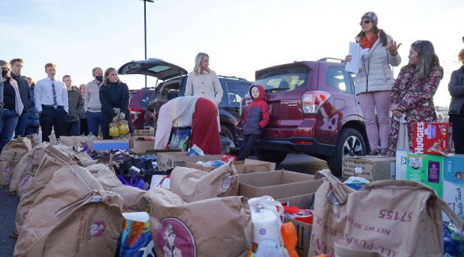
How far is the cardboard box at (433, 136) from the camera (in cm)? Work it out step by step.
Edges: (411, 138), (449, 138)
Physical size ≈ 32.1 cm
Size in the image = 449 − 411 = 38 px
Focal length ≈ 350 px
Depth = focal length × physical size / size in the image = 350 × 32.1 / 38 = 295.7 cm
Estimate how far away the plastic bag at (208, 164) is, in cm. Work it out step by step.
Edges: (195, 164), (225, 162)
Physical size ≈ 27.1 cm
Size in the image = √((225 − 195)² + (164 − 162)²) = 30 px
Depth = focal length × physical size / size in the image = 350 × 27.1 / 30 = 316.2 cm
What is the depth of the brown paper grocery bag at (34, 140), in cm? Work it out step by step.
Edges: (28, 134), (34, 146)
Physical size ≈ 19.0 cm
Size in the image = √((34 − 28)² + (146 − 134)²) = 13 px
Depth = focal length × physical size / size in the image = 350 × 19.0 / 13 = 511.5 cm
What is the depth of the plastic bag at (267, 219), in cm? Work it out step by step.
Edges: (258, 197), (258, 243)
Physical size ≈ 21.5 cm
Size in the image = 243 − 197 = 46 px
Depth = focal length × physical size / size in the image = 350 × 21.5 / 46 = 163.6 cm
